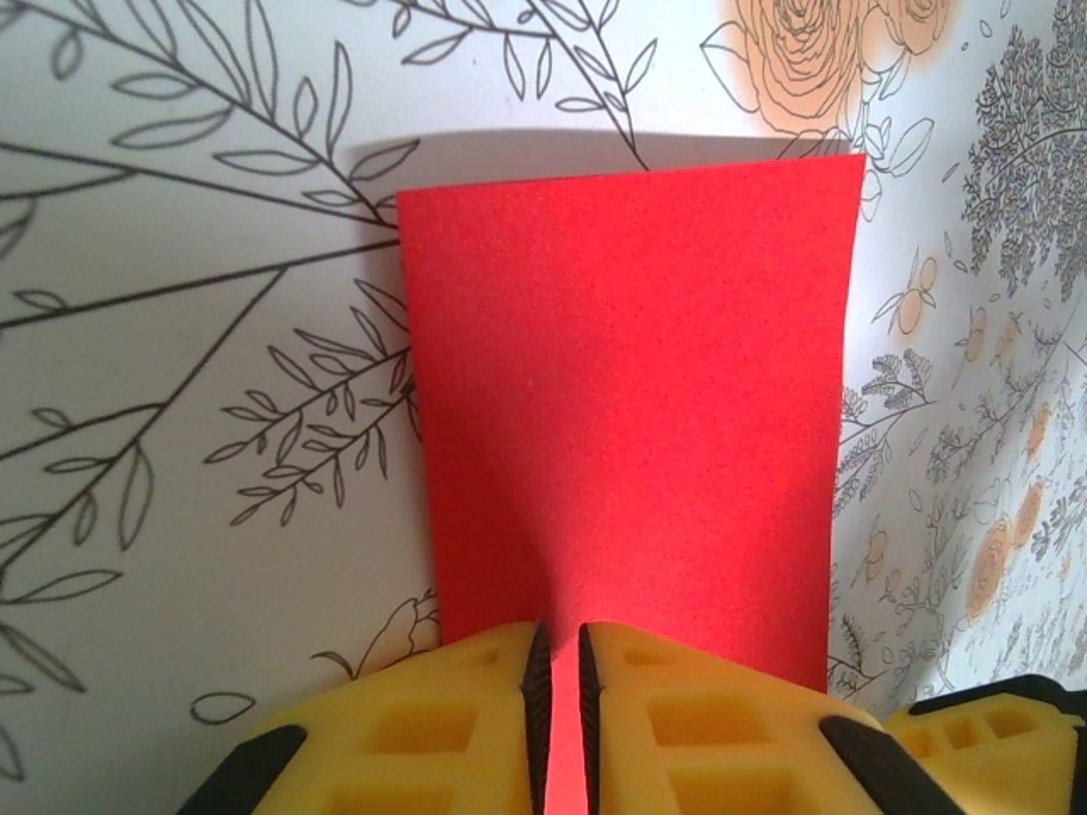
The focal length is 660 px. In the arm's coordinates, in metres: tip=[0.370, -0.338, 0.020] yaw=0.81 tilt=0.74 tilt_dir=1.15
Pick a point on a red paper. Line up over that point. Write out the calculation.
Red paper: at (629, 335)
Where the gripper would land: (556, 647)
Error right in the image ≈ 0.012 m
Error up in the image ≈ 0.044 m
Image right, in the arm's axes = (cos(yaw), sin(yaw)) = (cos(0.81), sin(0.81)) = (0.689, 0.724)
Image up, in the arm's axes = (-sin(yaw), cos(yaw)) = (-0.724, 0.689)
Move = error right × image right + error up × image up = 0.012 × (0.689, 0.724) + 0.044 × (-0.724, 0.689) = (-0.024, 0.039) m
Target = tip + move = (0.370, -0.338) + (-0.024, 0.039) = (0.346, -0.299) m
Length of the move = √((-0.024)² + 0.039²) = 0.046 m
Lined up before moving (within 0.02 m)? 0.046 ≥ 0.02, so no
